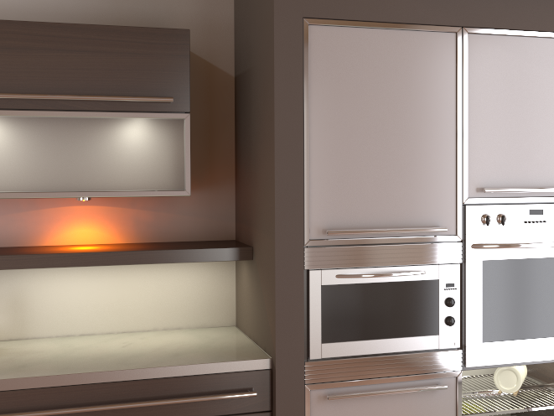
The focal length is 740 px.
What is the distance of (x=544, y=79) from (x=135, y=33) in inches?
59.1

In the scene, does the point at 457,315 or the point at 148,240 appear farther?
the point at 148,240

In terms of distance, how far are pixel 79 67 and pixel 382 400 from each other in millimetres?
1559

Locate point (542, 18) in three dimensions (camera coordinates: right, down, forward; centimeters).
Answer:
(98, -70, 271)

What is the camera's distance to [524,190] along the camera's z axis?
106 inches

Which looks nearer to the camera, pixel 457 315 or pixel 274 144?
pixel 274 144

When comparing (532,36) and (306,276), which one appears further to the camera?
(532,36)

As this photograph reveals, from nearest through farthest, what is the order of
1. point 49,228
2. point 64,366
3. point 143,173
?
1. point 64,366
2. point 143,173
3. point 49,228

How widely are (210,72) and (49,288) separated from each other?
1.05 metres

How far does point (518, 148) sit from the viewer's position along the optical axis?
2.72 m

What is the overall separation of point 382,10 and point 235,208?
1001 mm

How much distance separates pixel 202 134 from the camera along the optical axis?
2.99m

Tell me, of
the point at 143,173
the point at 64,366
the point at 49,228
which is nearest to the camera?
the point at 64,366

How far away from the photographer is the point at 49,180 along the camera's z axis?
2.54 m

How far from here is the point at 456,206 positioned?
2.66 meters

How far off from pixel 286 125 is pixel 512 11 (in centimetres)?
96

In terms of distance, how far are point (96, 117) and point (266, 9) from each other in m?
0.69

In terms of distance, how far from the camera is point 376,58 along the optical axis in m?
2.55

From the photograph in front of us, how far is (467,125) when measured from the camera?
8.69ft

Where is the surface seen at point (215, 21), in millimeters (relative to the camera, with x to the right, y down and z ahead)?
(-247, -753, 2985)

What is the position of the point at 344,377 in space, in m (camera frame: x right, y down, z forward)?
(0.23, 0.58, 2.56)

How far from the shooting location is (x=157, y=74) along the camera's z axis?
103 inches

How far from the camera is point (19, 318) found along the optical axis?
283cm
